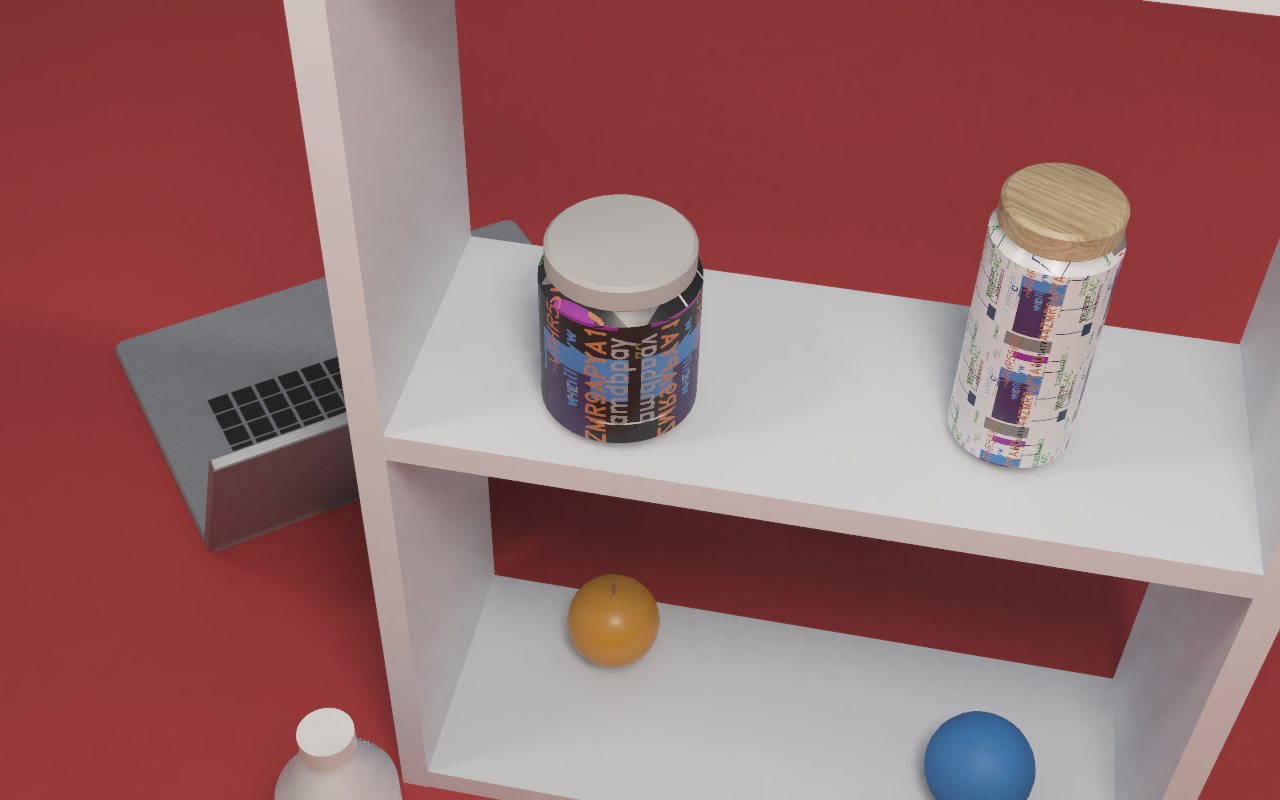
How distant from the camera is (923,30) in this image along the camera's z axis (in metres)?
1.678

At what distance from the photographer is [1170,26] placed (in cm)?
169.2

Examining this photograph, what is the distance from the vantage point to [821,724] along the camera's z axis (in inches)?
40.94

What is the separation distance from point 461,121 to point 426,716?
0.366m

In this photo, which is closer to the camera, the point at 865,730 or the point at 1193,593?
the point at 1193,593

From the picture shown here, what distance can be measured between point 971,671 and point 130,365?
69.0 centimetres

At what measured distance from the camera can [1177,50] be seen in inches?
65.32

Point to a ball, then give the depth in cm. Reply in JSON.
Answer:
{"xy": [979, 759], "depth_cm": 95.0}

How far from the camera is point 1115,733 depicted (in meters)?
1.035

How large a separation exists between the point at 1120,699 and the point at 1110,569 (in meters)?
0.307

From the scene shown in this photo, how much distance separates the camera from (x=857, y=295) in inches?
34.74

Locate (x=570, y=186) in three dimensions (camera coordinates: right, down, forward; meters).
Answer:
(-0.064, -0.196, 1.474)

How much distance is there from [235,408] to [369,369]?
1.678ft

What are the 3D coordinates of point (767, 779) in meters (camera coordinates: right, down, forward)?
(0.080, 0.238, 1.010)

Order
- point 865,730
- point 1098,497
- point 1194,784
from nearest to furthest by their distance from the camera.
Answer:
point 1098,497 → point 1194,784 → point 865,730

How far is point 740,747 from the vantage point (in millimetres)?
1026

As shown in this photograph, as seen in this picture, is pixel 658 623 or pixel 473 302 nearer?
pixel 473 302

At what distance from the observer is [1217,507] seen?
0.775 meters
